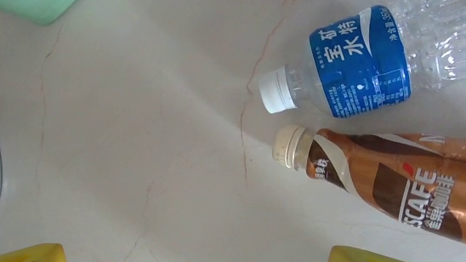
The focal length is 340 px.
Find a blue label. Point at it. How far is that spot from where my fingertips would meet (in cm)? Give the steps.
Where the fingertips would meet: pixel (197, 261), depth: about 9.4 cm
Blue label: pixel (359, 54), depth: about 19.2 cm
Forward = object depth - fingertip depth = 19.2 - 9.4 = 9.8 cm
Right of the fingertips: about 9.5 cm
Down from the fingertips: about -8.4 cm
Distance = sqrt(forward^2 + right^2 + down^2) = sqrt(9.8^2 + 9.5^2 + (-8.4)^2) = 16.0 cm
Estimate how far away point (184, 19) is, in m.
0.32
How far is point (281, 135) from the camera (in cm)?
24.9
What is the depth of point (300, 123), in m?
0.27
